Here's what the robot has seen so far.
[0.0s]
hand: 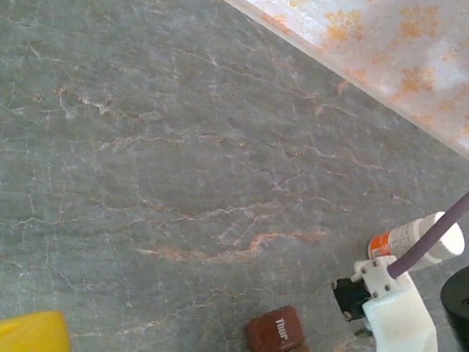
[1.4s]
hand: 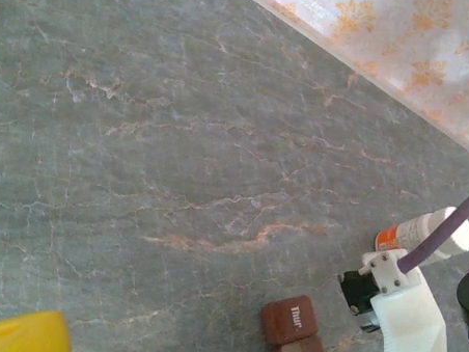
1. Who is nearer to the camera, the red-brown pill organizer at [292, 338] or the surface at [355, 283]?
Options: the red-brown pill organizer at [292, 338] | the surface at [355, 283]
the surface at [355, 283]
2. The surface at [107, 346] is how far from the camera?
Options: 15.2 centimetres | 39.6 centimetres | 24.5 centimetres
24.5 centimetres
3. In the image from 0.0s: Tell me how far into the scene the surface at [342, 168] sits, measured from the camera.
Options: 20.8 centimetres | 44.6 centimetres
44.6 centimetres
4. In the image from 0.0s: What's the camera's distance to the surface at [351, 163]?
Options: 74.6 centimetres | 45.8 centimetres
45.8 centimetres
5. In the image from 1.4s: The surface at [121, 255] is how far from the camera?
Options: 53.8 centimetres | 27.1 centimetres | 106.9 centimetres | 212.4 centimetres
27.1 centimetres
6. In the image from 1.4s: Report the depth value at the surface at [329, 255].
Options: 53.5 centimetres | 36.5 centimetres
36.5 centimetres
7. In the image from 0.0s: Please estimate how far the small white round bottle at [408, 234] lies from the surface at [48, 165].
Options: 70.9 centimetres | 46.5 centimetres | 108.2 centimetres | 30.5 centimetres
30.5 centimetres
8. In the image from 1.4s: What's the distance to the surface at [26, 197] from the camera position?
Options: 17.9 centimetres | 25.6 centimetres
25.6 centimetres
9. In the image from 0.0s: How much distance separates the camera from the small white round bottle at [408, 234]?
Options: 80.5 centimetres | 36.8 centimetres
36.8 centimetres
